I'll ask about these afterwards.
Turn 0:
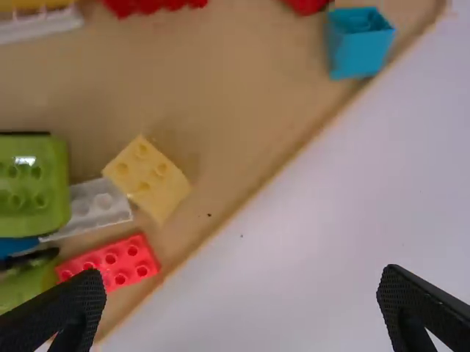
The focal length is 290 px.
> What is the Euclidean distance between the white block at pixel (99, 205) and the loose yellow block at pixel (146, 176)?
approx. 4.5cm
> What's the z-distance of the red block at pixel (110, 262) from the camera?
approx. 20.0cm
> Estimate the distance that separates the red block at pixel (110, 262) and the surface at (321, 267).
approx. 15.7cm
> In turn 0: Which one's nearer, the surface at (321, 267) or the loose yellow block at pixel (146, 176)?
the loose yellow block at pixel (146, 176)
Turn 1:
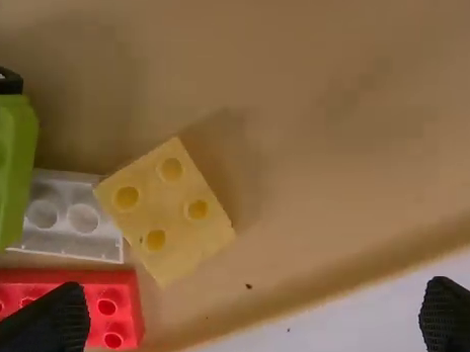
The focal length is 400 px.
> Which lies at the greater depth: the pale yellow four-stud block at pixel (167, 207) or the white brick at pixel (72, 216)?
the white brick
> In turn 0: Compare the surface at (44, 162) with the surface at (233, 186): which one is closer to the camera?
the surface at (44, 162)
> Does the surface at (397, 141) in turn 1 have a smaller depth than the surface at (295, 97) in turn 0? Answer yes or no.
yes
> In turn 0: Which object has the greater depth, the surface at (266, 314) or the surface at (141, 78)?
the surface at (266, 314)
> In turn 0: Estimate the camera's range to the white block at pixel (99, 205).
approx. 19.3cm
